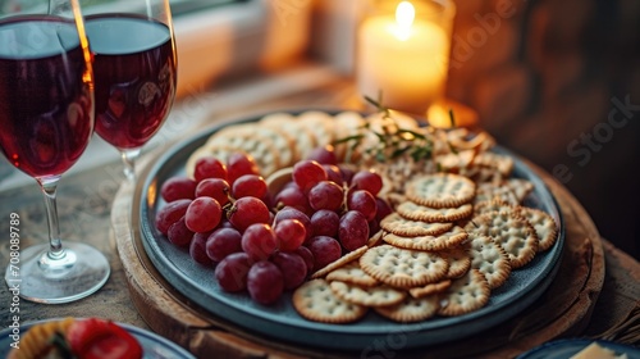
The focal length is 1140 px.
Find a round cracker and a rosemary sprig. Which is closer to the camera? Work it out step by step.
Round cracker: pixel (403, 266), depth ≈ 76.1 cm
Rosemary sprig: pixel (392, 139), depth ≈ 92.5 cm
Depths: 76.1 < 92.5
Closer to the camera: round cracker
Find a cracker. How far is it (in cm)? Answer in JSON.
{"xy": [429, 240], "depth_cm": 78.0}
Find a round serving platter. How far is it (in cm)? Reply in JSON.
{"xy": [319, 331], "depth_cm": 71.9}
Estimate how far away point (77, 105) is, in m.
0.732
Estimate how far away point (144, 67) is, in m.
0.786
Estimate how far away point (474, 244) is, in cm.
80.0
